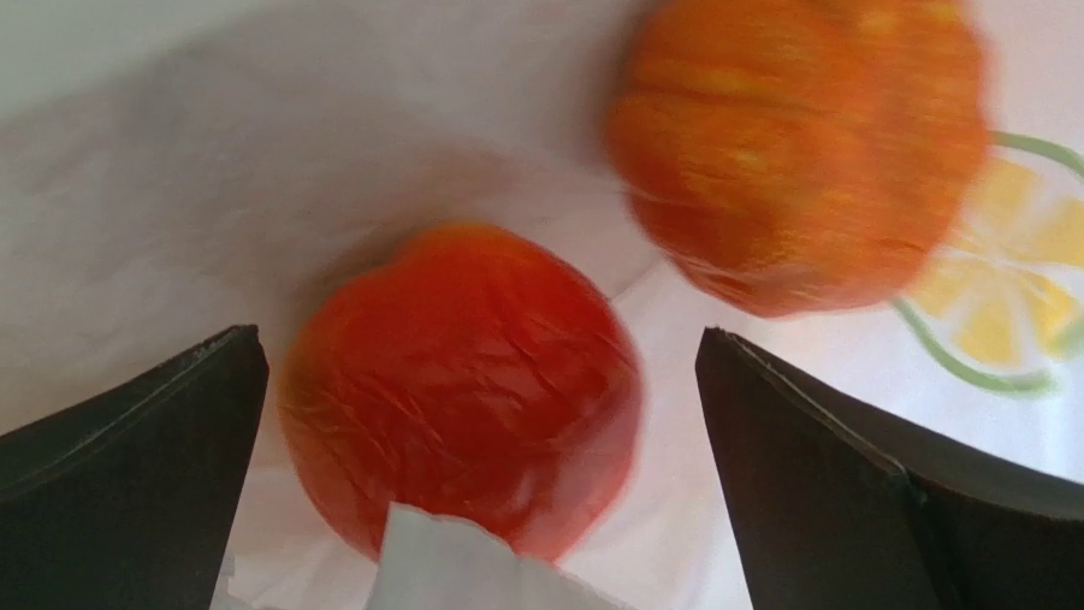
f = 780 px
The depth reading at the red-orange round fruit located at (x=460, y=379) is 0.133m.
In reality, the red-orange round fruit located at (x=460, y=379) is 0.067m wide.
